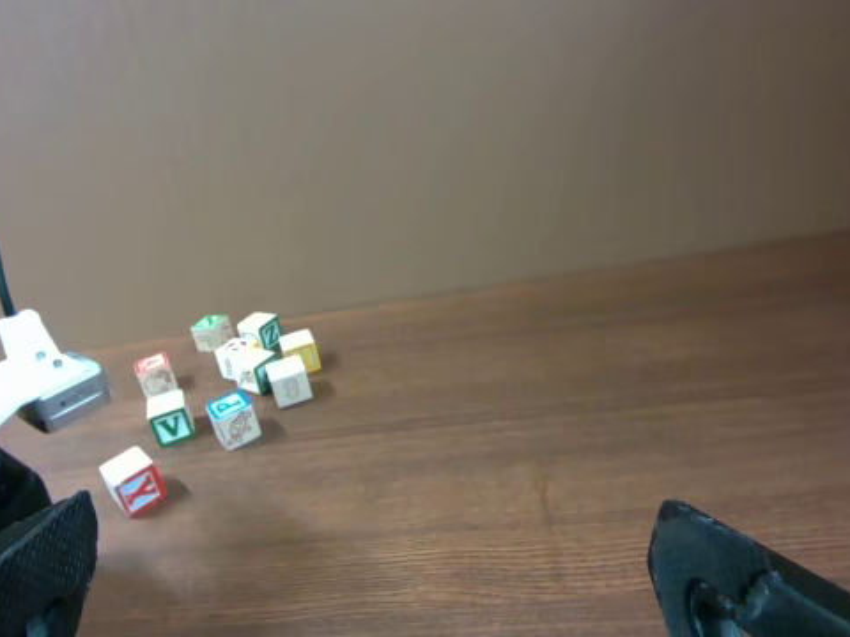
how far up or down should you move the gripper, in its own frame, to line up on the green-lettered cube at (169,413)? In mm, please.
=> down 186 millimeters
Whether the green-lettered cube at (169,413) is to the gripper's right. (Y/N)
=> N
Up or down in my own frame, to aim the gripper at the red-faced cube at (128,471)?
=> down
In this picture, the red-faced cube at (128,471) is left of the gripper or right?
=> left
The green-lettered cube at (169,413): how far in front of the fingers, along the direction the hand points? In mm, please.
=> 308 millimeters
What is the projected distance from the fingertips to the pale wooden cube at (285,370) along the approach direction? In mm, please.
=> 343 millimeters
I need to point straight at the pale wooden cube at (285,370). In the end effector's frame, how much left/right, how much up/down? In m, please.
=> left 0.07 meters, down 0.17 meters
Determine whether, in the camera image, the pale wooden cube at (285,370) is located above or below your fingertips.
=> above
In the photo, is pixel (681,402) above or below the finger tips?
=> above
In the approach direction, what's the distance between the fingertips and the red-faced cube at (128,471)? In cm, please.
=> 23 centimeters
